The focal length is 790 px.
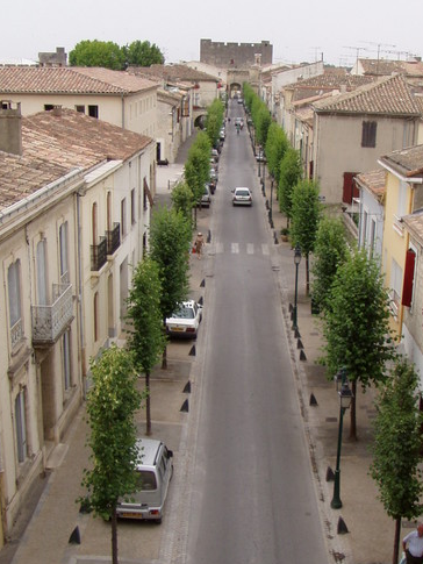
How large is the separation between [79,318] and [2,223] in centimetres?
847

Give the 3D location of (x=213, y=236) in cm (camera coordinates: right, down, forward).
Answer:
(12, -293, 5127)

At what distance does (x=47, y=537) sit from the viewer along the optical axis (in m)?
17.7

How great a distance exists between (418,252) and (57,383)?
10491 mm

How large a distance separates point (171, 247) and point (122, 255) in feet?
14.0

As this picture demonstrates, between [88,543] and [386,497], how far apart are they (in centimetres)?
664

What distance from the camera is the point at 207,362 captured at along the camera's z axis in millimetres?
29261

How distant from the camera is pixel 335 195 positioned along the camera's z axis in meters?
50.3

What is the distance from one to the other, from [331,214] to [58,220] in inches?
1157

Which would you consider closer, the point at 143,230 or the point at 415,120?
the point at 143,230

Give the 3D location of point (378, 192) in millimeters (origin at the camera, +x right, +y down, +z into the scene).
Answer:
(5904, -3167, 27938)

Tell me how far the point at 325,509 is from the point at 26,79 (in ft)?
128

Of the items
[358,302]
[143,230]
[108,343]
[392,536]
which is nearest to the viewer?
[392,536]

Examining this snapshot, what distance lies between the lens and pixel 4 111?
68.7 feet

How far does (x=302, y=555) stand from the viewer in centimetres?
1732

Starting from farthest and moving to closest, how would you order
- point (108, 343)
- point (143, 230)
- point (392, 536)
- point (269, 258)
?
1. point (269, 258)
2. point (143, 230)
3. point (108, 343)
4. point (392, 536)

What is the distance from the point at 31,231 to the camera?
19099mm

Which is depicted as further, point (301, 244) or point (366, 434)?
point (301, 244)

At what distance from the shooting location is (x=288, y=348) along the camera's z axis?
30692mm

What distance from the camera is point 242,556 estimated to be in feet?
56.5

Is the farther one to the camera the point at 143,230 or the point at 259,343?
the point at 143,230

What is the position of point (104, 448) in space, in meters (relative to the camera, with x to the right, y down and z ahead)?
(-2.08, 3.22, 15.36)

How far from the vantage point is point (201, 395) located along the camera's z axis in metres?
26.2
